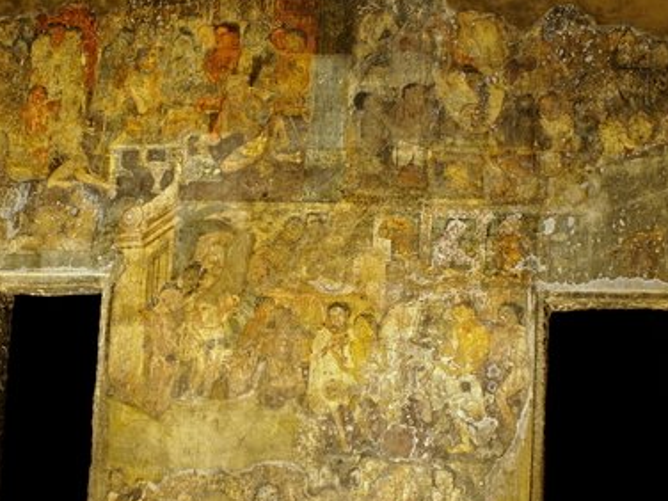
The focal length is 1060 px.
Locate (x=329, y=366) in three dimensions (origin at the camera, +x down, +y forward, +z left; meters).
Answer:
(0.70, 6.41, 0.03)

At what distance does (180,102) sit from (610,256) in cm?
287

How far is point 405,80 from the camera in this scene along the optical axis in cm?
672

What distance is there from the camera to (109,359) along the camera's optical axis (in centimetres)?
670

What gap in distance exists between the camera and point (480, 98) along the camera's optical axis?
664 centimetres

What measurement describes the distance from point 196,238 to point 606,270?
249cm

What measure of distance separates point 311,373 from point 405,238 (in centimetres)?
100

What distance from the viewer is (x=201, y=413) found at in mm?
6488

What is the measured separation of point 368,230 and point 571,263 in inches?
47.3

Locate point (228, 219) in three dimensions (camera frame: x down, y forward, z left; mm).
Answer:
(-198, 6703, 676)

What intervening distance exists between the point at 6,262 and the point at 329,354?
2300mm

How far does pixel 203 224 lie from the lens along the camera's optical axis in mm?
6726

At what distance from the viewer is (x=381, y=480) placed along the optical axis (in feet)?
20.4

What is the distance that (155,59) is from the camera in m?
7.02

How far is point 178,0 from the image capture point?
279 inches

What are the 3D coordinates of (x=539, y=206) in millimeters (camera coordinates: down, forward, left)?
(-258, 6417, -1208)

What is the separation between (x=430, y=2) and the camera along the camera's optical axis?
6.81 m

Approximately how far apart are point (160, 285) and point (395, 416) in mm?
1710
